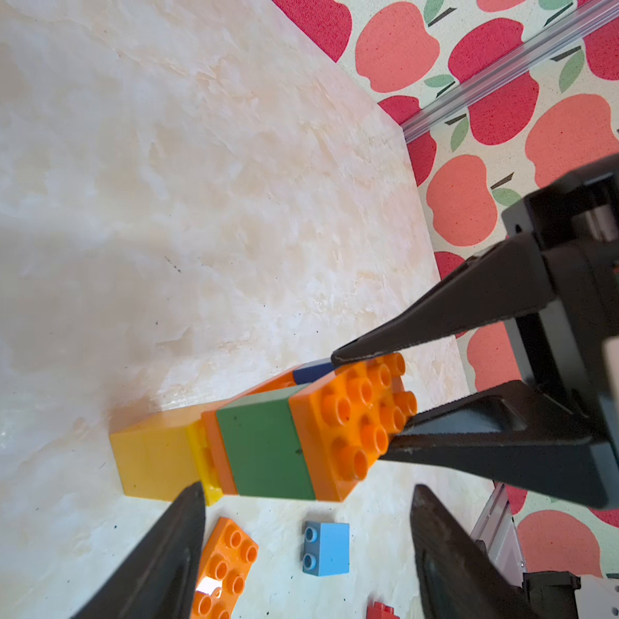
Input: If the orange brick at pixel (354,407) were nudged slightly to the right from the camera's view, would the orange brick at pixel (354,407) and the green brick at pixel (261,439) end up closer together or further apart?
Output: Further apart.
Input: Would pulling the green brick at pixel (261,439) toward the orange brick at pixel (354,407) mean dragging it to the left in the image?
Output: No.
